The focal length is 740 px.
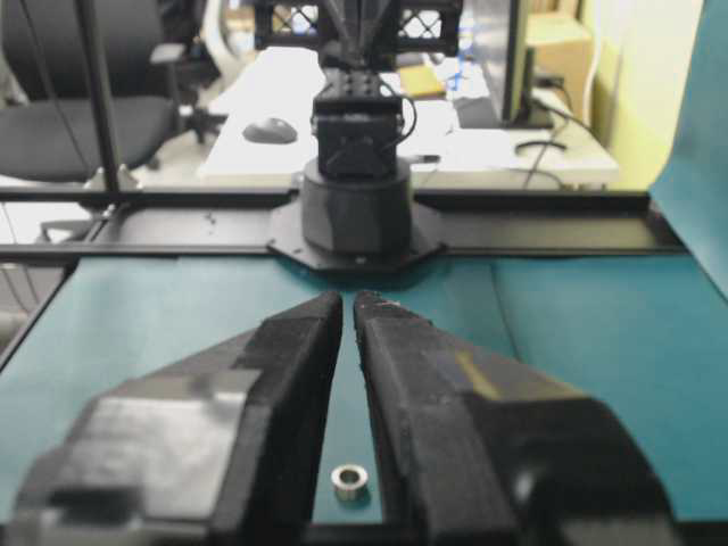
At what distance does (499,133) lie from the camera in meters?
1.126

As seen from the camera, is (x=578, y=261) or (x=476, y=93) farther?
(x=476, y=93)

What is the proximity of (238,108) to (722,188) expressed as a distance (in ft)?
2.669

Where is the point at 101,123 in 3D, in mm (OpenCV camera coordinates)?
(-257, -160, 737)

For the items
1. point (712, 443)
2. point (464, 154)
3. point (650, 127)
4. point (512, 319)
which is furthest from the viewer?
point (650, 127)

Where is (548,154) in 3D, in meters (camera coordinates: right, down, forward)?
(0.269, -0.184, 1.049)

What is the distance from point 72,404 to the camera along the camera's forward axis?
505 mm

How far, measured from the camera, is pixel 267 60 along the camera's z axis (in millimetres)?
1483

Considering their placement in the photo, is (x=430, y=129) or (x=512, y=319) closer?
(x=512, y=319)

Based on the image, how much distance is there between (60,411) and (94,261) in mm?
211

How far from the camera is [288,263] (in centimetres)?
67.0

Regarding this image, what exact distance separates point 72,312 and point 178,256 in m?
0.112

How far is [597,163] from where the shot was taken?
1024 millimetres

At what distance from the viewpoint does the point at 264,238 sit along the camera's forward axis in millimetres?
716

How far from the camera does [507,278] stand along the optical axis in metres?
0.635

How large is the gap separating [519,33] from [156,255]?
0.534m

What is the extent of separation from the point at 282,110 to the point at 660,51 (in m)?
1.092

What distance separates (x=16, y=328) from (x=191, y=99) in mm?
2400

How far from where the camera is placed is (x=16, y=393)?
515mm

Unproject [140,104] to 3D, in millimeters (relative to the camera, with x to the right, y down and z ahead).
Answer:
(-600, -492, 2024)

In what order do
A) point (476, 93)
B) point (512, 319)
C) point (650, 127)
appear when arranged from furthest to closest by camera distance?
point (650, 127) → point (476, 93) → point (512, 319)

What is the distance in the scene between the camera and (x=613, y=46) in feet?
6.731

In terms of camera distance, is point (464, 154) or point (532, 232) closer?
point (532, 232)
